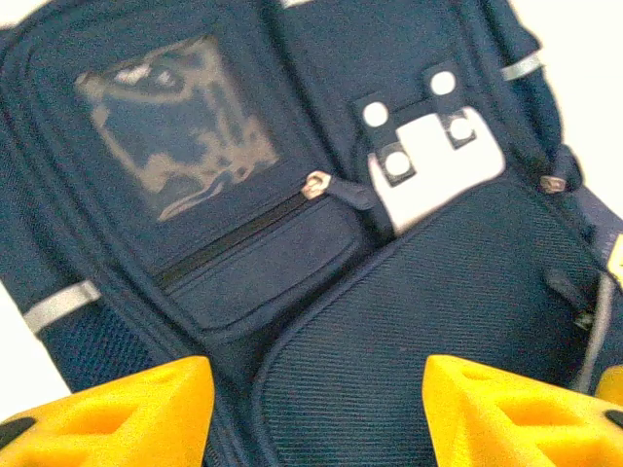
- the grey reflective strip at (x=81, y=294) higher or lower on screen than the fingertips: higher
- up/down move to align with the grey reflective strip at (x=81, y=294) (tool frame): 0.025 meters down
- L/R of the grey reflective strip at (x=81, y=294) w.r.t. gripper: left
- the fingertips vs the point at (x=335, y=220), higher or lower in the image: lower
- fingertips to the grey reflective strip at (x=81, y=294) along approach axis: 0.070 meters
